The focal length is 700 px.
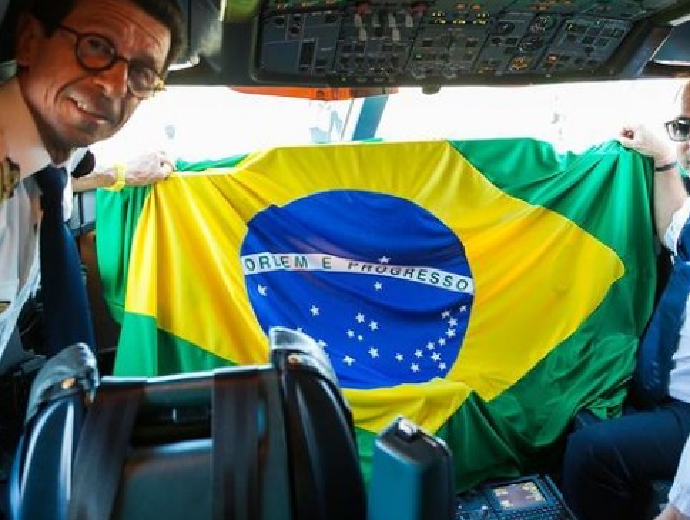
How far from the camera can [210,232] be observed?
2686 mm

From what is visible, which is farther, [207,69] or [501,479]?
[501,479]

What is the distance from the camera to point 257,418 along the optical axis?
78 centimetres

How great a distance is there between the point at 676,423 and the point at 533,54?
4.22ft

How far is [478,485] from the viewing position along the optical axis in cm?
248

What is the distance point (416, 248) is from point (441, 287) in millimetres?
182

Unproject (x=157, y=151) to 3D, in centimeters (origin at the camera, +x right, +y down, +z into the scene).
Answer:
(-71, -41, 270)

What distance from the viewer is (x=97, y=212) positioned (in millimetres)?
2669

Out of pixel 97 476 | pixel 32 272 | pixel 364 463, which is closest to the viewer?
pixel 97 476

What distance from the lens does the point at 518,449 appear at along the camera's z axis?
2.58m

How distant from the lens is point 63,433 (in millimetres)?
773

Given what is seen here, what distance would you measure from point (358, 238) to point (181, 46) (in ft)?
4.19

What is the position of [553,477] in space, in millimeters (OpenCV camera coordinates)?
(768, 800, 2585)

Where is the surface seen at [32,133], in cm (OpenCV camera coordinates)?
(-62, -25, 142)

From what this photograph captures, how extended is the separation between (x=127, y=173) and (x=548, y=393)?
1.79 m

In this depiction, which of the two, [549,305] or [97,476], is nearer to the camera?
[97,476]

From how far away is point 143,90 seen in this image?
1488 mm

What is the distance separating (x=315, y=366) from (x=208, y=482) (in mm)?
166

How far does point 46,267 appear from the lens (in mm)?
1599

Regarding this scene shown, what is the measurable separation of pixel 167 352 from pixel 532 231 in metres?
1.51

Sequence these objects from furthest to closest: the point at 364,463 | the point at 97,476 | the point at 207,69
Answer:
the point at 364,463 > the point at 207,69 > the point at 97,476

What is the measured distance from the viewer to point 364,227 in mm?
2826

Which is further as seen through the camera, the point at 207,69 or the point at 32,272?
the point at 207,69
